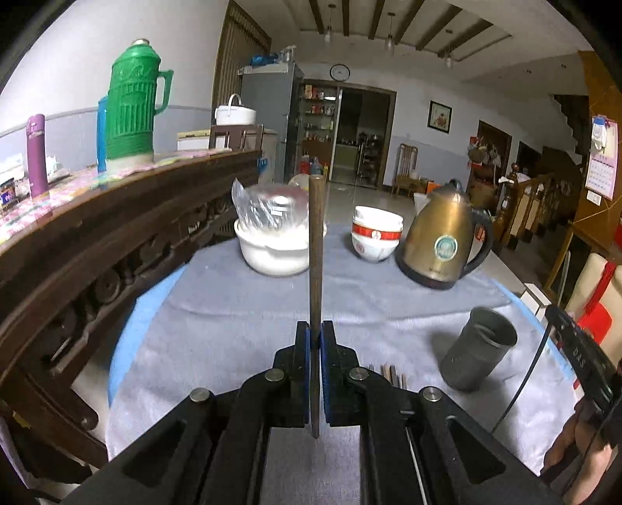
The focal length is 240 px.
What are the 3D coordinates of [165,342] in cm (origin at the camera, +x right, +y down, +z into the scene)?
(-19.4, 10.1, 26.7)

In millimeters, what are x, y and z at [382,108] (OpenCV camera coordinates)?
(1405, -3057, 3747)

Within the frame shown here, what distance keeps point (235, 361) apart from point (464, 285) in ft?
1.663

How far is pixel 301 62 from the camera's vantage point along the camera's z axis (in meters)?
3.239

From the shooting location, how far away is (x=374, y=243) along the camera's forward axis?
1.562 ft

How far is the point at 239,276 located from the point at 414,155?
14.964ft

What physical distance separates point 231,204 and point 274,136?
1895mm

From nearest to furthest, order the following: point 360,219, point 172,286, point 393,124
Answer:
point 172,286 → point 360,219 → point 393,124

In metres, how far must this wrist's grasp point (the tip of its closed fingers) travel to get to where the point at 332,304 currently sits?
0.257

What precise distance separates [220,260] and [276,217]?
6.66 inches

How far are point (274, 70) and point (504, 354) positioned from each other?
3.055 metres

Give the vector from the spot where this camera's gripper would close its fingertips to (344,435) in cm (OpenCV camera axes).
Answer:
(3.5, 13.7, 6.7)

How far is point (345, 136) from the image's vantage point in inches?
168.33

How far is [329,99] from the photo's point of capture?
12.260 ft

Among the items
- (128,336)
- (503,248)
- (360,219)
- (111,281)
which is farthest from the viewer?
(503,248)

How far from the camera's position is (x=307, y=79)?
344.8 centimetres

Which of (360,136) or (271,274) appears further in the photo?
(360,136)

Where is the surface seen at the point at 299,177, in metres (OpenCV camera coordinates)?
(-0.114, -0.951, 2.435)

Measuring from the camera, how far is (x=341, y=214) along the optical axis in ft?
9.141

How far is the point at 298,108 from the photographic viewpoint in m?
2.708

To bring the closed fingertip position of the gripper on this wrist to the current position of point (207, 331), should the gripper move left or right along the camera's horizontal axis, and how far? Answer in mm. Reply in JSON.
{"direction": "left", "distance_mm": 140}

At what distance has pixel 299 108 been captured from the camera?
9.376 feet

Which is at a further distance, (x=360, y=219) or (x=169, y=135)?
(x=169, y=135)

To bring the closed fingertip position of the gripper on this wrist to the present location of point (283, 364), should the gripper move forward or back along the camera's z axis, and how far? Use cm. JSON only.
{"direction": "back", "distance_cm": 4.2}

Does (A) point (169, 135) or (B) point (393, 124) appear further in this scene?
(B) point (393, 124)

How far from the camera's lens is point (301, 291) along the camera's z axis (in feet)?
1.330

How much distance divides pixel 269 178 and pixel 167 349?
2385 millimetres
